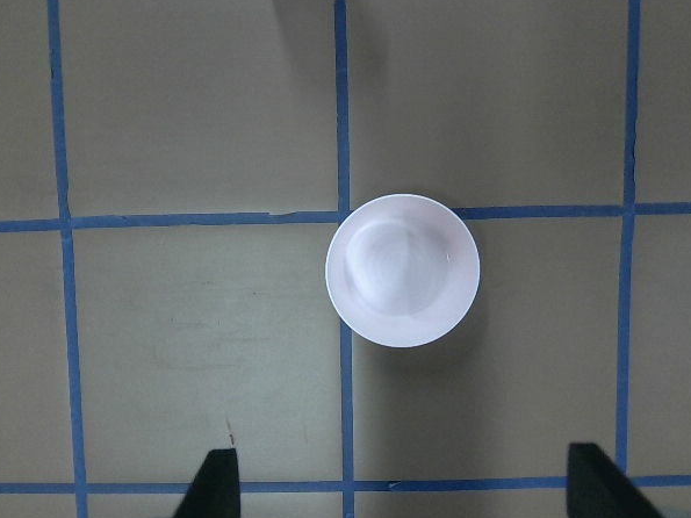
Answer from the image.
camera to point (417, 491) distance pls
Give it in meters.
The distance between the lens and point (417, 491) is 0.475 m.
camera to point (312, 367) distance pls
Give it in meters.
The distance between the lens and point (312, 367) is 0.471 m.
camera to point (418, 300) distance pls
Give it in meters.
The distance between the lens and point (418, 300) is 0.460 m.
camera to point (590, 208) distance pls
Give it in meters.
The distance between the lens and point (590, 208) is 0.451 m.
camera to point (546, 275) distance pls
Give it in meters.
The distance between the lens and point (546, 275) is 0.457 m.
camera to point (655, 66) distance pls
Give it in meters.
The distance between the lens and point (655, 66) is 0.441 m.
